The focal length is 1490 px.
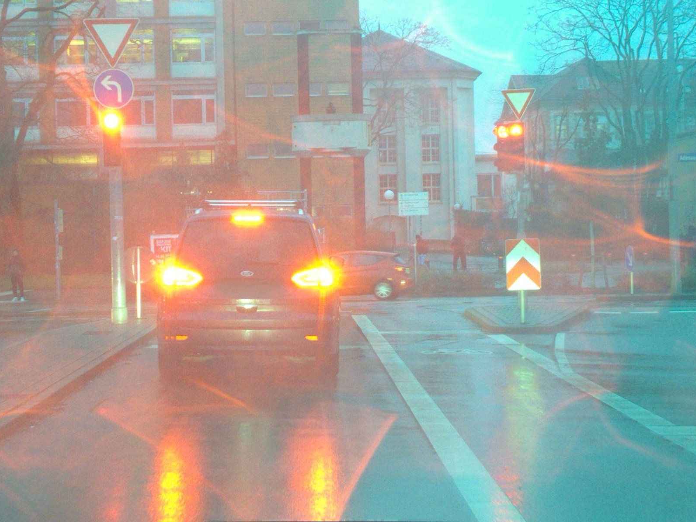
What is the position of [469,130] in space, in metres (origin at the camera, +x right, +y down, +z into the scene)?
(2.06, -2.21, 25.37)

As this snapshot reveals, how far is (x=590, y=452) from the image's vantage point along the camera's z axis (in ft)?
71.8

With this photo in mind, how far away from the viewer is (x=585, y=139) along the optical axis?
2512cm

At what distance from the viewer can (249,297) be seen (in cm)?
1443

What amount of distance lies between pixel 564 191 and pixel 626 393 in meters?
3.09

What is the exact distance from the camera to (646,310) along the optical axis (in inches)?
866

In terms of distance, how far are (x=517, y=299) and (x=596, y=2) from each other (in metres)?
5.75

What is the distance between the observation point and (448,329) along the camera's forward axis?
22284mm

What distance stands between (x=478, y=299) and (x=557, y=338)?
130 cm

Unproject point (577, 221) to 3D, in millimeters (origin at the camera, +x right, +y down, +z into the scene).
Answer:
(3386, -584, 22084)

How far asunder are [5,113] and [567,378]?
9.18 metres

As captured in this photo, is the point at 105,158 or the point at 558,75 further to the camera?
the point at 558,75

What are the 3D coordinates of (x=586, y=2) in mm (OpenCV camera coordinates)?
(3973, -4281, 24903)

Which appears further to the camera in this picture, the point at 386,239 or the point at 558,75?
the point at 558,75

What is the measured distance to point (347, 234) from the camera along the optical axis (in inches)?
888

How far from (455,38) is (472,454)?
728 cm

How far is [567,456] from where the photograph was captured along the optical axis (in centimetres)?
2194

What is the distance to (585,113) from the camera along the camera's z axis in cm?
2200

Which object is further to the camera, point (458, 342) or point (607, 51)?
point (607, 51)

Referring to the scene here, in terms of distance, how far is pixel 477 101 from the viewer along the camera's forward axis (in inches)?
998

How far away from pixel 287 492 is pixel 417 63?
1232 cm
